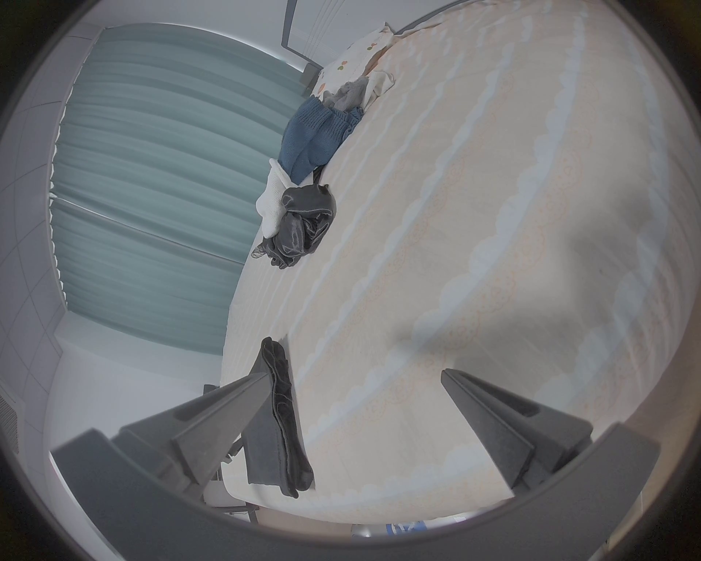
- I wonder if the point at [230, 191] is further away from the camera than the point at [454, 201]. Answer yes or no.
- Yes
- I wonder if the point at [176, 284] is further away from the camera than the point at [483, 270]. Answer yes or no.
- Yes
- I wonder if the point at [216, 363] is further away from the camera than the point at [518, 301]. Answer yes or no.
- Yes
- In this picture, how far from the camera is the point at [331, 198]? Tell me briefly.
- Around 29 cm.
